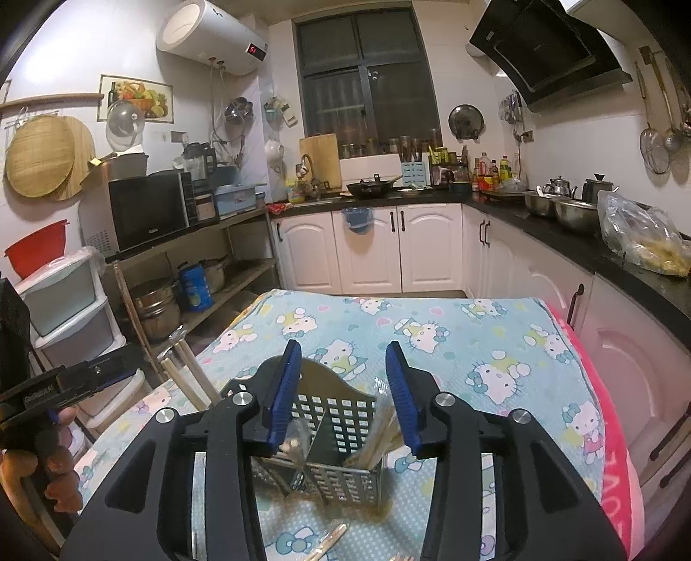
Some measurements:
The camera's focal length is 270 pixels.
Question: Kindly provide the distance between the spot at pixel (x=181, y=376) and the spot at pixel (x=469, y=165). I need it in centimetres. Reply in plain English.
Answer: The vector from the spot at pixel (x=181, y=376) to the spot at pixel (x=469, y=165) has a length of 215 cm.

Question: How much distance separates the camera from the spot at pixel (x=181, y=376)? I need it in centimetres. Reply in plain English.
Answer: The photo places the spot at pixel (x=181, y=376) at a depth of 20 cm.

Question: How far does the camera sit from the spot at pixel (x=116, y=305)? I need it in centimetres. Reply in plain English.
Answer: The camera sees the spot at pixel (x=116, y=305) at a depth of 85 cm.

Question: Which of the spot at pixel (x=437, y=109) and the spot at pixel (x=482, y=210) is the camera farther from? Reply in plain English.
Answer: Of the spot at pixel (x=437, y=109) and the spot at pixel (x=482, y=210), the more distant from the viewpoint is the spot at pixel (x=437, y=109).

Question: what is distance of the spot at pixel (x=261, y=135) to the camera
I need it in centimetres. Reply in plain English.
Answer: In camera coordinates, the spot at pixel (x=261, y=135) has a depth of 174 cm.

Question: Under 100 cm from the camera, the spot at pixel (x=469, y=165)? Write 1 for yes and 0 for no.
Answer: 0

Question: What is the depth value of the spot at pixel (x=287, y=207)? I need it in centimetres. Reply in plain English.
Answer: The spot at pixel (x=287, y=207) lies at roughly 166 cm from the camera.

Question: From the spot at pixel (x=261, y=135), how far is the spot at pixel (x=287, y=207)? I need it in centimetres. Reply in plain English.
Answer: As the crow flies, the spot at pixel (x=261, y=135) to the spot at pixel (x=287, y=207) is 70 cm.

